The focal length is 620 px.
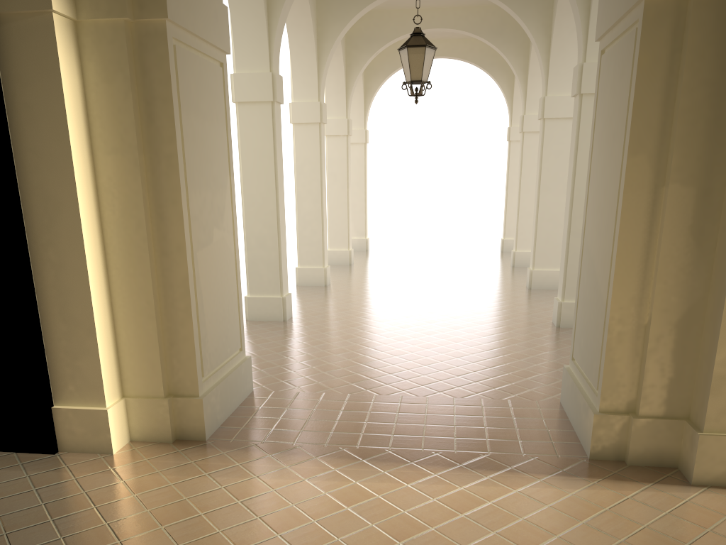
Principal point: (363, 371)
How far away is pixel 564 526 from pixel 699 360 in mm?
1853

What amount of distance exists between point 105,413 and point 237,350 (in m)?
1.73

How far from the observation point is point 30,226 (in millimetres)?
5125

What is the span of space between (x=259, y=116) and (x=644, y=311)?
7283 mm

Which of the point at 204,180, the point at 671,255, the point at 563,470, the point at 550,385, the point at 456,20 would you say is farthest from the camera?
the point at 456,20

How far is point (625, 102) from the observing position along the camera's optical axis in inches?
190

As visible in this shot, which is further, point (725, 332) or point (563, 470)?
point (563, 470)

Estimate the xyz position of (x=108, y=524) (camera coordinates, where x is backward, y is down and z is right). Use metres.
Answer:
(-4.46, 1.10, -1.83)

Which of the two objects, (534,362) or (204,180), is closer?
(204,180)

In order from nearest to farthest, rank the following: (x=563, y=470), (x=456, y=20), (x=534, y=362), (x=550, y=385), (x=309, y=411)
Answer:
(x=563, y=470), (x=309, y=411), (x=550, y=385), (x=534, y=362), (x=456, y=20)

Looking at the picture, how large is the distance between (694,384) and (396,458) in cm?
254

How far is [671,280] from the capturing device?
192 inches

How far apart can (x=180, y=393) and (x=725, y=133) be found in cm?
495

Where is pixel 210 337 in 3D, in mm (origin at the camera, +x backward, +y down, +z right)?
(-6058, -334, -1484)

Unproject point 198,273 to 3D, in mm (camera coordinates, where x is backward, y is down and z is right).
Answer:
(-5696, -899, -1512)

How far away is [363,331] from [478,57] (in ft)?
45.1

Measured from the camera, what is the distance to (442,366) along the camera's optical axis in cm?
819

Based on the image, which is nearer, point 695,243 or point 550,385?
point 695,243

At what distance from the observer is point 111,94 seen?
502cm

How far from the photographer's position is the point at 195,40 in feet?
17.9

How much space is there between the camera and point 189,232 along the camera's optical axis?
5.53 meters

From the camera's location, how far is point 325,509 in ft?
15.2

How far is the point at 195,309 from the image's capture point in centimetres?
566
